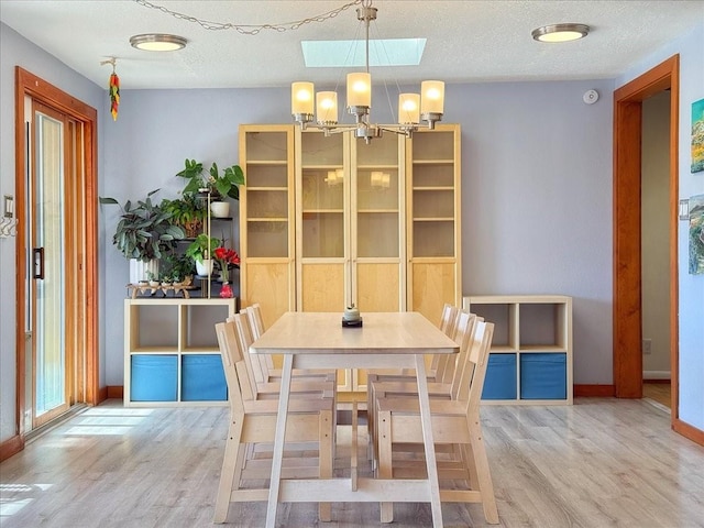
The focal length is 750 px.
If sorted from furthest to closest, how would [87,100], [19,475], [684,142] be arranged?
1. [87,100]
2. [684,142]
3. [19,475]

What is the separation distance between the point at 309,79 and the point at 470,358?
315 centimetres

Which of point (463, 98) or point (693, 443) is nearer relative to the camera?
point (693, 443)

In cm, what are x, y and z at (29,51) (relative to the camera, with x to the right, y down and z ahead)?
(-195, -129, 456)

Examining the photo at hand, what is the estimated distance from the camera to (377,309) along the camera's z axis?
18.6ft

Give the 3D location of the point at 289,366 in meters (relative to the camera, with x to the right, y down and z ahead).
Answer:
(-0.25, 0.41, 3.01)

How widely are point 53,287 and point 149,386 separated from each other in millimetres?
1006

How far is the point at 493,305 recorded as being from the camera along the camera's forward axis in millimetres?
5961

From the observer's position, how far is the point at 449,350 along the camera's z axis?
2.92 meters

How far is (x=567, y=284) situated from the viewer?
5.96m

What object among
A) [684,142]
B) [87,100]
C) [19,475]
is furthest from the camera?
[87,100]

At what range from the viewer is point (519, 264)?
5.96 m

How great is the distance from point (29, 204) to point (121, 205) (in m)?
1.26

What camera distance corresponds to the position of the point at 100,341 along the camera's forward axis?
5.89 m

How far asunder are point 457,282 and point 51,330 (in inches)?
115

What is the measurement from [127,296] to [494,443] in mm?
3141

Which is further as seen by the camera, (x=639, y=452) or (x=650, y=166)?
(x=650, y=166)

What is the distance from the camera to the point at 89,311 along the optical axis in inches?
226

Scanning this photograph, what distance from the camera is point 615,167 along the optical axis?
5887 millimetres

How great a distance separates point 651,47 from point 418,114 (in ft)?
6.64

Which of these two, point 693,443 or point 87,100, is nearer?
point 693,443

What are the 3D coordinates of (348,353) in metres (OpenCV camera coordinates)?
(-0.02, 0.35, 2.97)

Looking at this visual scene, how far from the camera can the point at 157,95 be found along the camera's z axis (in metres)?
5.99
